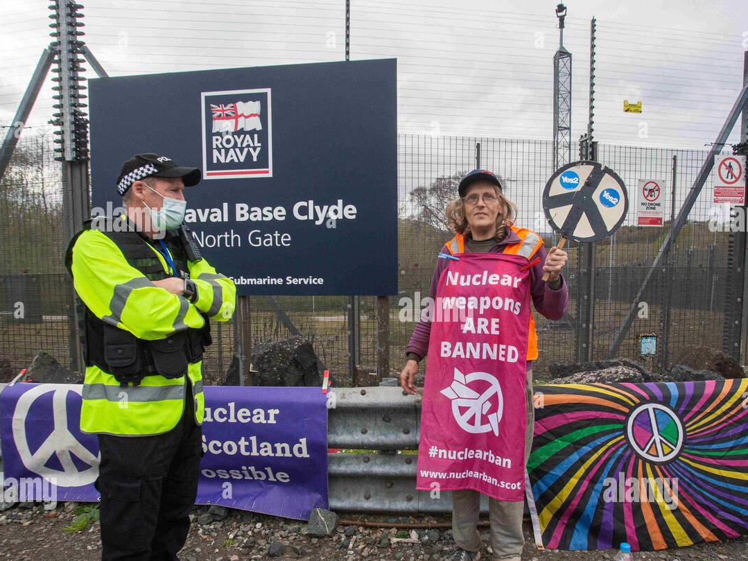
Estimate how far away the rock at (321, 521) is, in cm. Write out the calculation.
Edge pixels: (307, 523), (337, 523)
Physical size ≈ 20.3 cm
Size in the image = 337 − 307 = 30 px
Focal length ≈ 530 px
Depth = focal length × physical size ÷ size in the image = 530 × 20.3 ÷ 30 = 358.6 cm
